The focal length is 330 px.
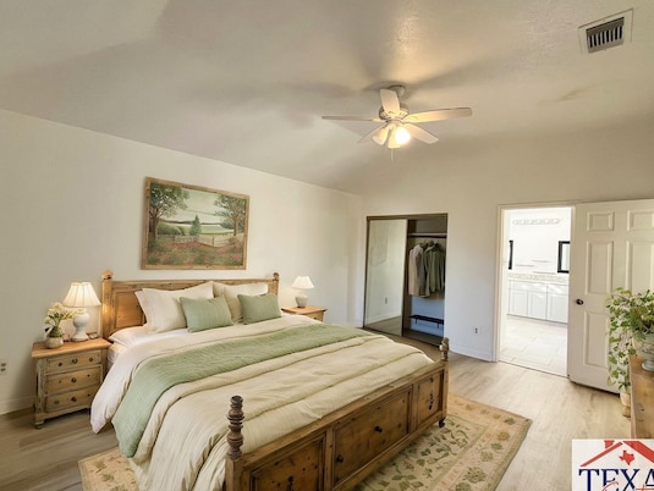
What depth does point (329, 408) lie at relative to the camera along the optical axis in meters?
1.89

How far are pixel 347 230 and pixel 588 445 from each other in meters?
4.21

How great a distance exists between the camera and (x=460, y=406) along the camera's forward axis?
316 cm

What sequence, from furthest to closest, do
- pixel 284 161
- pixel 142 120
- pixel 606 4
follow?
pixel 284 161 → pixel 142 120 → pixel 606 4

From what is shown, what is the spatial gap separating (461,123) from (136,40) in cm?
309

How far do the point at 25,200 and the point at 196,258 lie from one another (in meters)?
1.60

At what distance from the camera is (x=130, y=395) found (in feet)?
7.05

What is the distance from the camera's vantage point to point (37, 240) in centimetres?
285

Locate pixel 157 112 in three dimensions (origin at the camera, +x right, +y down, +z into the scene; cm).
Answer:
(-158, -123, 305)

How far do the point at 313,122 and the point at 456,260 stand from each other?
2.81 m

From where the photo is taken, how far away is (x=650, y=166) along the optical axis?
135 inches

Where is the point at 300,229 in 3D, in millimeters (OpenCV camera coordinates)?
(-424, -257, 5127)

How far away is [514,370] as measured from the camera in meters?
4.14

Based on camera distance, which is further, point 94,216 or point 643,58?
point 94,216

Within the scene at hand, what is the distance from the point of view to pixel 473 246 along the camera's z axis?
465 centimetres

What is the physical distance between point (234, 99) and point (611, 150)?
397cm

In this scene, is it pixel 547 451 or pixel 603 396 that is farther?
pixel 603 396

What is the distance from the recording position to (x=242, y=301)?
12.0 ft

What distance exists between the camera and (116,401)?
2.33 meters

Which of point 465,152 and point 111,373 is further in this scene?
point 465,152

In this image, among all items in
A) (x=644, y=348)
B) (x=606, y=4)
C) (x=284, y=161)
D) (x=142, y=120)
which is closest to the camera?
(x=606, y=4)

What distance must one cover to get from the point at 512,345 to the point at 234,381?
4.79 m

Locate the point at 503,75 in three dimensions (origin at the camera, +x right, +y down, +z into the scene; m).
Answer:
(1.37, -1.33, 2.62)
